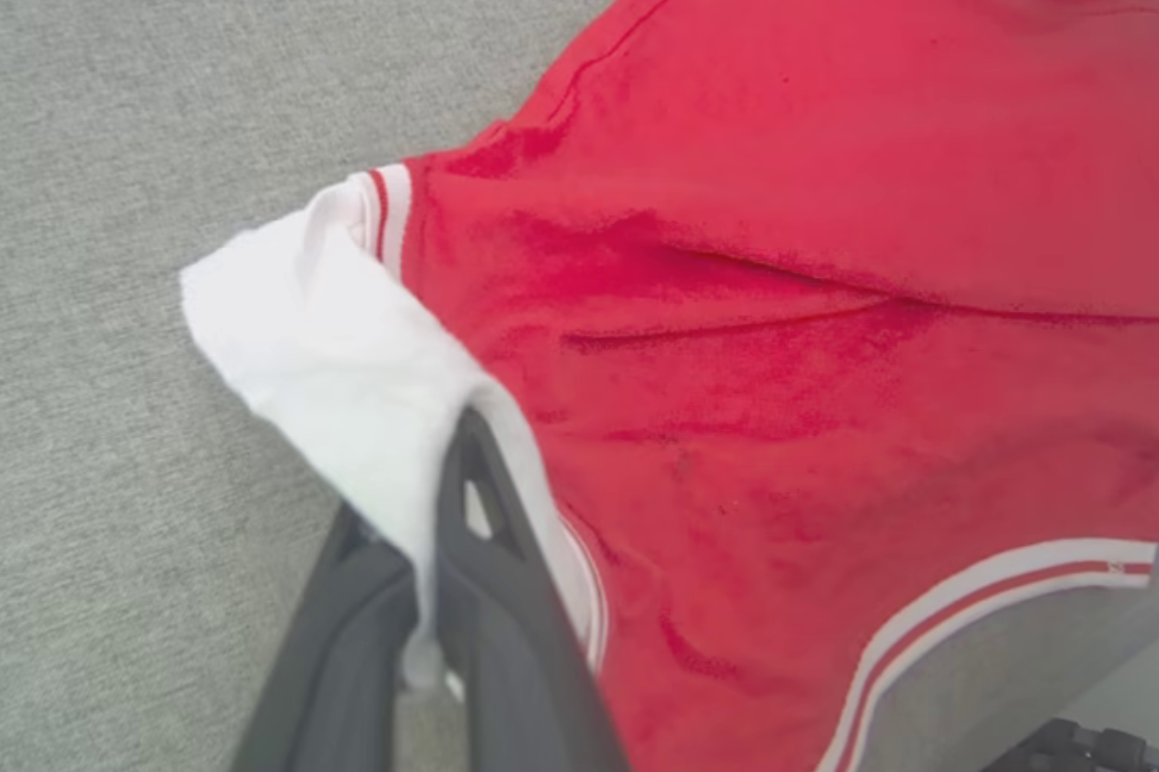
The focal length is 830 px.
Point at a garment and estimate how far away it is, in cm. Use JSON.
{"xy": [869, 258], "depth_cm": 24.9}
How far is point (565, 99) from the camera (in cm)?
25.5
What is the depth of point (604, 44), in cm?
27.0
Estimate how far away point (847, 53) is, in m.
0.295
